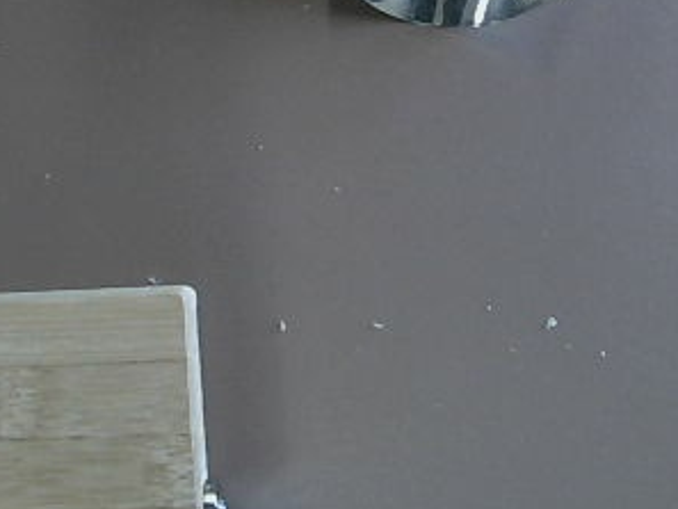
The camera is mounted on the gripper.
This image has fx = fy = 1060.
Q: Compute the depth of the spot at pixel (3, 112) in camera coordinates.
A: 12.6 in
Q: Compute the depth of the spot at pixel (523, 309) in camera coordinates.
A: 12.7 in
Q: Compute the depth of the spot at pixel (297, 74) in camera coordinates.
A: 12.5 in
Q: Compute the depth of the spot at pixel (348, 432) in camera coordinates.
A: 12.9 in
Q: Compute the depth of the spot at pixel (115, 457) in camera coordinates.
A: 12.4 in
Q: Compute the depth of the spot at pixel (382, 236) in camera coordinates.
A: 12.7 in
